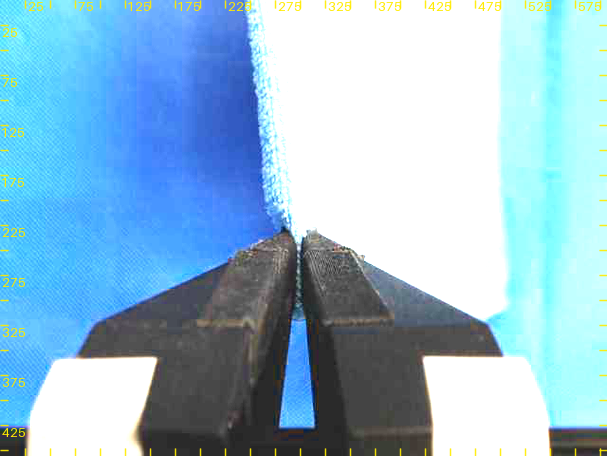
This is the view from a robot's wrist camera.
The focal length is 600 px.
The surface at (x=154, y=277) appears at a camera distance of 24.3 cm.
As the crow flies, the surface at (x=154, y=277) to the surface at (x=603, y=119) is 20.3 cm.
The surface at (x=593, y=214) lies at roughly 25.7 cm from the camera.
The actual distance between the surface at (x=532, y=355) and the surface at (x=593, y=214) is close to 6.6 cm.
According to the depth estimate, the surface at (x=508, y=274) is 25.4 cm from the camera.
